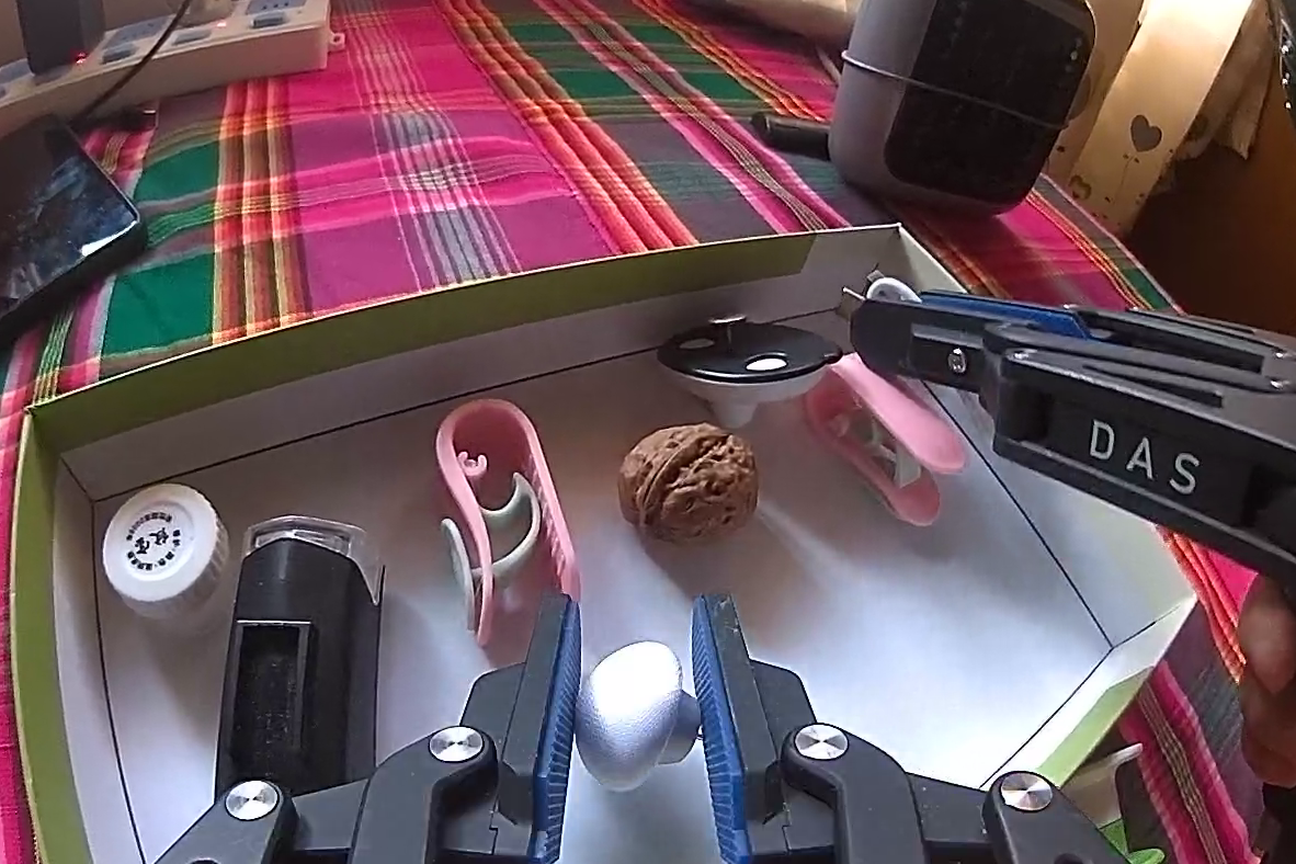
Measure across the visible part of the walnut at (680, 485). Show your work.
True size ≈ 2.9 cm
Edges: (618, 493), (757, 476)
Size in the image = √((757 − 618)² + (493 − 476)²) = 140 px
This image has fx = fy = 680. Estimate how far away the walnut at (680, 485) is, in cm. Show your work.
Depth = focal length × true size / size in the image = 680 × 2.9 / 140 = 14.1 cm
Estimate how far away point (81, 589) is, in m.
0.104
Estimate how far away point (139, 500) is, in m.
0.108
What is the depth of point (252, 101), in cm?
23.9
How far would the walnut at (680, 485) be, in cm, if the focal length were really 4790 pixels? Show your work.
Depth = focal length × true size / size in the image = 4790 × 2.9 / 140 = 99.2 cm
